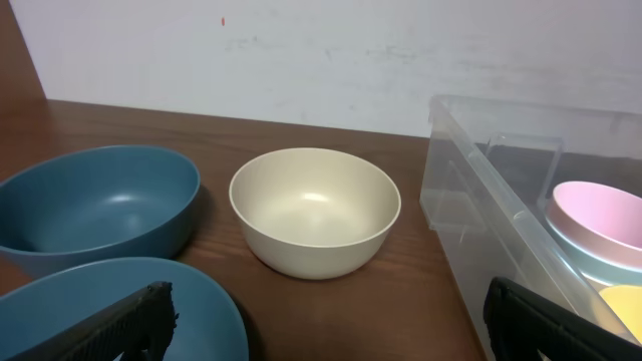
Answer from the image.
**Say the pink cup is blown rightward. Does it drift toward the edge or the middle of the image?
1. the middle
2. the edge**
2. the edge

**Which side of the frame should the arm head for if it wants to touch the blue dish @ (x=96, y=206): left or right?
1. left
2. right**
1. left

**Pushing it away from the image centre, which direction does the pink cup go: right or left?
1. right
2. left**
1. right

